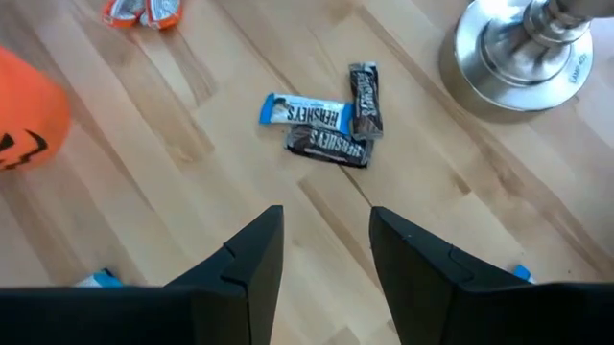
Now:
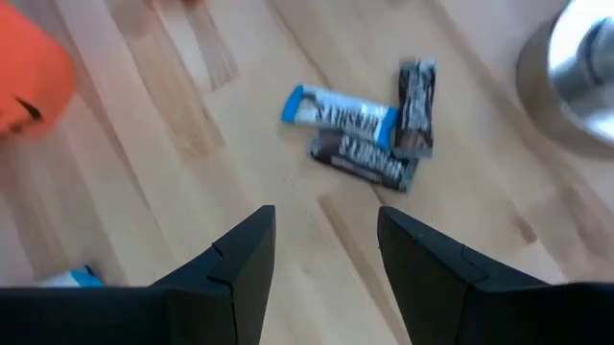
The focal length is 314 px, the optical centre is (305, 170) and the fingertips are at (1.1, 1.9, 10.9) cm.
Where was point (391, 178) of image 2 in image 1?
[354, 158]
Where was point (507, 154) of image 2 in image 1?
[440, 128]
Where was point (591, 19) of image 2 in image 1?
[481, 21]
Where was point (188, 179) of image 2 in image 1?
[186, 182]
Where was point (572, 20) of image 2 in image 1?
[469, 23]
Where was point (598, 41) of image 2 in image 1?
[487, 37]
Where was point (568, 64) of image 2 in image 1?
[471, 56]
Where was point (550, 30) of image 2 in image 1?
[454, 31]
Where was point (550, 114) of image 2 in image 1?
[466, 94]
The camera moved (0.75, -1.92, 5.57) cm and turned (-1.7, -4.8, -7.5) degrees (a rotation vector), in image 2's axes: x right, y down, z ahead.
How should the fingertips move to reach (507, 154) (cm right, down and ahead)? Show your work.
Same point in image 1: (440, 128)
Lens distortion: small
With the camera's turn undone = (440, 128) rotated by (1.7, 4.8, 7.5) degrees = (478, 137)
Shift in x = 478 - 507 = -29 px
Pixels from centre = 478 - 305 = 173 px
Depth = (focal length * move right - pixels from centre * move ahead) / shift = (314 * 0.75 - 173 * 5.57) / (-29) = (235.5 - 963.61) / (-29) = -728.11 / (-29) = 25.1 cm
Right of the camera ~ 16.4 cm
Down from the camera ~ -1.3 cm
Offset = (right, down, depth) - fingertips = (16.4, -1.3, 25.1) - (1.1, 1.9, 10.9) = (15.3, -3.2, 14.2) cm
Between the fingers? no
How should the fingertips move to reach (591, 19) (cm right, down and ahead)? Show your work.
Same point in image 1: (481, 21)
Lens distortion: small
With the camera's turn undone = (481, 21) rotated by (1.7, 4.8, 7.5) degrees = (541, 29)
Shift in x = 541 - 591 = -50 px
Pixels from centre = 541 - 305 = 236 px
Depth = (focal length * move right - pixels from centre * move ahead) / shift = (314 * 0.75 - 236 * 5.57) / (-50) = (235.5 - 1314.52) / (-50) = -1079.02 / (-50) = 21.6 cm
Right of the camera ~ 20.0 cm
Down from the camera ~ -10.5 cm
Offset = (right, down, depth) - fingertips = (20.0, -10.5, 21.6) - (1.1, 1.9, 10.9) = (18.9, -12.4, 10.7) cm
Between the fingers? no
